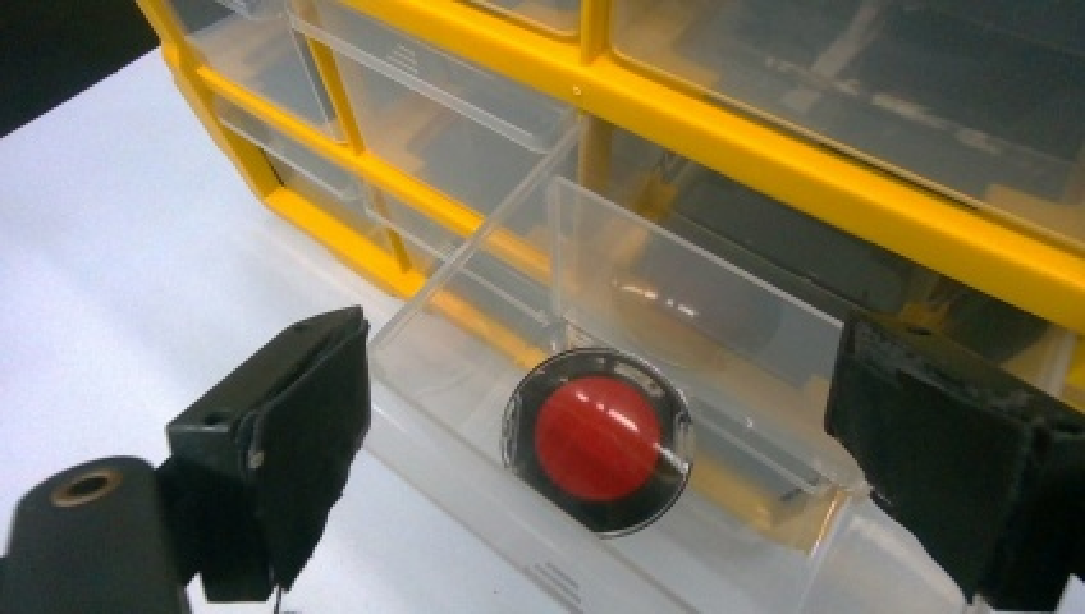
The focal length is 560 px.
Question: Determine whether the red disc is wider than 5.3 cm.
Answer: no

Question: What's the straight distance from the red disc at (x=597, y=425) over to the box at (x=441, y=136)?
Answer: Just about 11.6 cm.

Question: i need the depth for the box at (x=441, y=136)
Answer: Depth: 20.2 cm.

Question: What's the depth of the red disc in this frame?
Answer: Approximately 17.4 cm.

